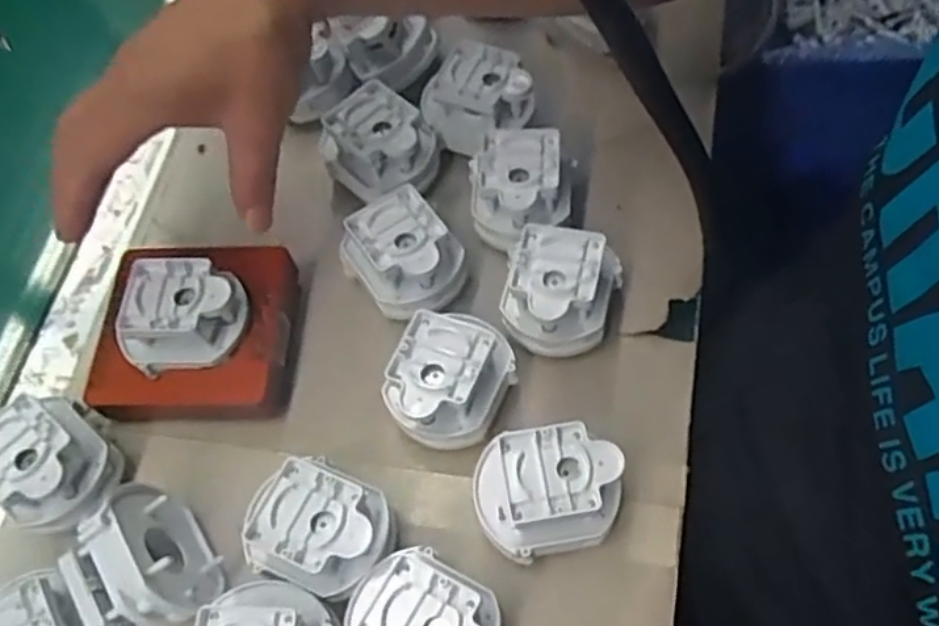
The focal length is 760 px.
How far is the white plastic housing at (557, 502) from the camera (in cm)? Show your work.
Endpoints: (472, 493), (622, 493)
True size ≈ 7.4 cm
Apparent size = 622 − 472 = 150 px
Depth = focal length × true size / apparent size = 760 × 7.4 / 150 = 37.5 cm
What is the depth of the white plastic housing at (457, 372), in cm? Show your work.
Endpoints: (479, 319), (415, 442)
True size ≈ 7.3 cm
Apparent size = √((479 − 415)² + (442 − 319)²) = 139 px
Depth = focal length × true size / apparent size = 760 × 7.3 / 139 = 39.9 cm
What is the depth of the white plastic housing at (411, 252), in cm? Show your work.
Endpoints: (363, 207), (445, 309)
True size ≈ 7.4 cm
Apparent size = √((445 − 363)² + (309 − 207)²) = 131 px
Depth = focal length × true size / apparent size = 760 × 7.4 / 131 = 42.9 cm
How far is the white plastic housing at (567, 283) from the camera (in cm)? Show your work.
Endpoints: (560, 226), (560, 359)
True size ≈ 7.4 cm
Apparent size = 359 − 226 = 133 px
Depth = focal length × true size / apparent size = 760 × 7.4 / 133 = 42.3 cm
